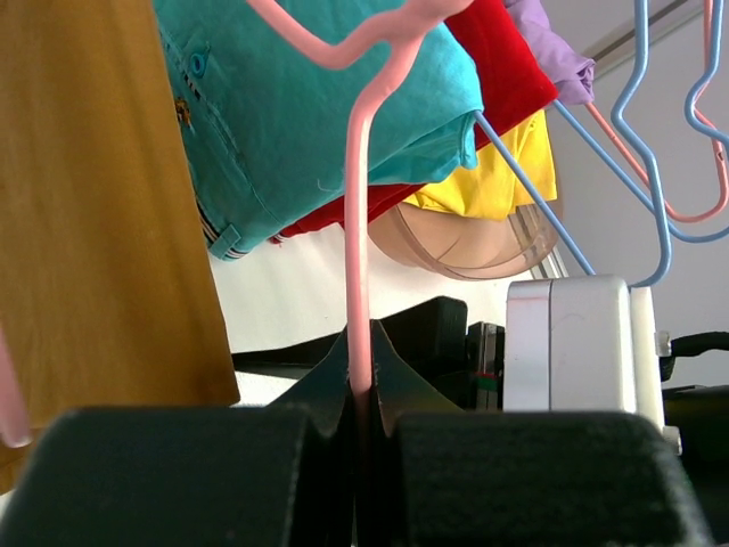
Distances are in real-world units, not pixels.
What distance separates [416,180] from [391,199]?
0.347 feet

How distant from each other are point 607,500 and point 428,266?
0.438 meters

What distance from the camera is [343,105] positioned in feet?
0.787

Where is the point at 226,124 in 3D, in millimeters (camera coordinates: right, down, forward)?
(-101, -108, 315)

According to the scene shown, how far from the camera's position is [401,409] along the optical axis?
8.0cm

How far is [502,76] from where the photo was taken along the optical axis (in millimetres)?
253

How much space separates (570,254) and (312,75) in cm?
68.4

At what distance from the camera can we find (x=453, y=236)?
0.630 metres

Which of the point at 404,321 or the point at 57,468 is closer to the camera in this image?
the point at 57,468

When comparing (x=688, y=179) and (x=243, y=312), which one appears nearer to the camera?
(x=243, y=312)

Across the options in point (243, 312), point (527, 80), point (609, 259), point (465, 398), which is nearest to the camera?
point (465, 398)

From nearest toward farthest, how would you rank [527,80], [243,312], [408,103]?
[408,103] → [527,80] → [243,312]

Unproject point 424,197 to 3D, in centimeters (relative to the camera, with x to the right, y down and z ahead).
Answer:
(7.6, -10.7, 60.3)

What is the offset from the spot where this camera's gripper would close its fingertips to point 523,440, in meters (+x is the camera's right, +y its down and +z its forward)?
(0.013, -0.006, -0.116)

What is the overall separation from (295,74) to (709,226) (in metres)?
0.676

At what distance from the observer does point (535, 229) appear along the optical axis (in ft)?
2.372

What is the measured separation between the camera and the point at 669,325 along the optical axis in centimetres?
73.3

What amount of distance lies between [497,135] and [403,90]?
0.085 meters

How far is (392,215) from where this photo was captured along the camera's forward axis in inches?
18.13

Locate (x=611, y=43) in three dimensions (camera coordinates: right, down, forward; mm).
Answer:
(318, -305, 576)

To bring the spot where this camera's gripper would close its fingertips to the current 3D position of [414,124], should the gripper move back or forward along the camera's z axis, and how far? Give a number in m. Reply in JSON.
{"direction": "forward", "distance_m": 0.076}

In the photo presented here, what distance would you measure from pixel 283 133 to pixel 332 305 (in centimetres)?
24.7

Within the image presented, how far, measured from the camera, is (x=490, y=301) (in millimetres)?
656

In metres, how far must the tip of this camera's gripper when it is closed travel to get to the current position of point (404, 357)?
0.026

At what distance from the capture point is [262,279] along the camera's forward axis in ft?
1.489

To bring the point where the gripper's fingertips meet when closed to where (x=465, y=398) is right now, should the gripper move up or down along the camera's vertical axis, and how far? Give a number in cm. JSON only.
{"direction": "down", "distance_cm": 2.5}
